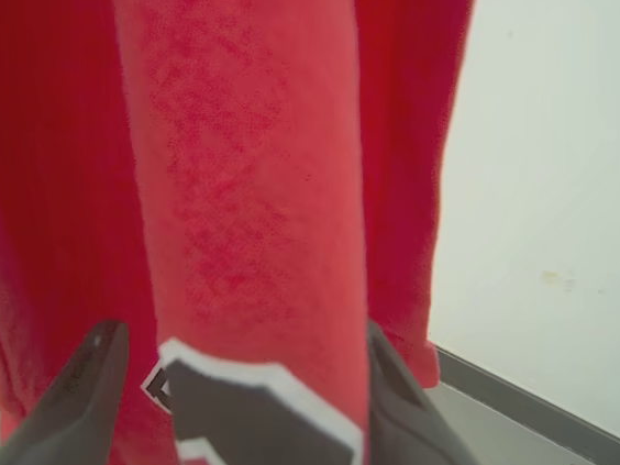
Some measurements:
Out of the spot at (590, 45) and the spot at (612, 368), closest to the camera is the spot at (590, 45).
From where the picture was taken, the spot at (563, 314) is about 57.9cm away.
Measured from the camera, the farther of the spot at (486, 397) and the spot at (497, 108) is the spot at (486, 397).
